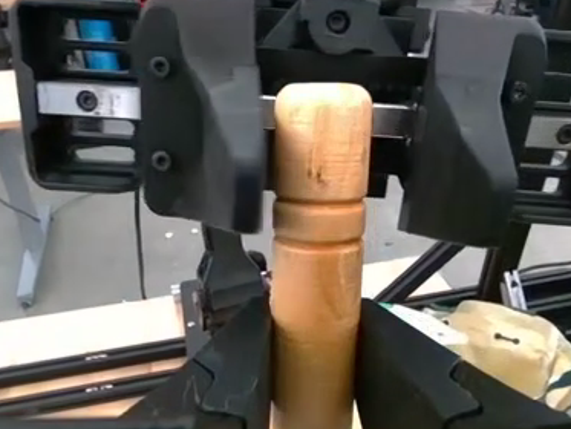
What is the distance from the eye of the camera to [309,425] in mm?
91

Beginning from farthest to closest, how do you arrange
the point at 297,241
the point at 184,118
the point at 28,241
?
the point at 28,241 > the point at 184,118 > the point at 297,241

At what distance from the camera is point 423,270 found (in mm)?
629

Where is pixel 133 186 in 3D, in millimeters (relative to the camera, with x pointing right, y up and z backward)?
(-50, 9, -162)

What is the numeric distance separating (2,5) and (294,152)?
3724 mm

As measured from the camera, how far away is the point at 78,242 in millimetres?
2376

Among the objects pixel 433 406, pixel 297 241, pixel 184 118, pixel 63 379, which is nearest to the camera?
pixel 433 406

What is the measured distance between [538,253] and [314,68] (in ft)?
8.020

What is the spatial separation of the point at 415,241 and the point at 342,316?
2.393 meters

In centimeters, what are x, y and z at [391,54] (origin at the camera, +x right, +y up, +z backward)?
(3.2, 4.8, -15.2)

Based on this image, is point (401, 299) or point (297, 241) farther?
point (401, 299)

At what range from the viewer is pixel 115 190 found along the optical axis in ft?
0.525

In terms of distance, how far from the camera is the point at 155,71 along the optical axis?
0.128 m

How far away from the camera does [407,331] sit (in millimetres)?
85

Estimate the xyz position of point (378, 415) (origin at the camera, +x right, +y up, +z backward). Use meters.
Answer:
(0.015, -0.033, -0.081)

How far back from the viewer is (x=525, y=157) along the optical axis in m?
0.166

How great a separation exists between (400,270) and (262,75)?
0.714 m

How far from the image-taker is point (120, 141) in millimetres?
160

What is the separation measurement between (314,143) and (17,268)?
8.137ft

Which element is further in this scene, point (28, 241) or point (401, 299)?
point (28, 241)

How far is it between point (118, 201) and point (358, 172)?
9.237 feet

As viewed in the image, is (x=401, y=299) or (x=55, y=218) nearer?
(x=401, y=299)

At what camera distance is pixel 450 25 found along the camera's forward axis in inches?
4.99
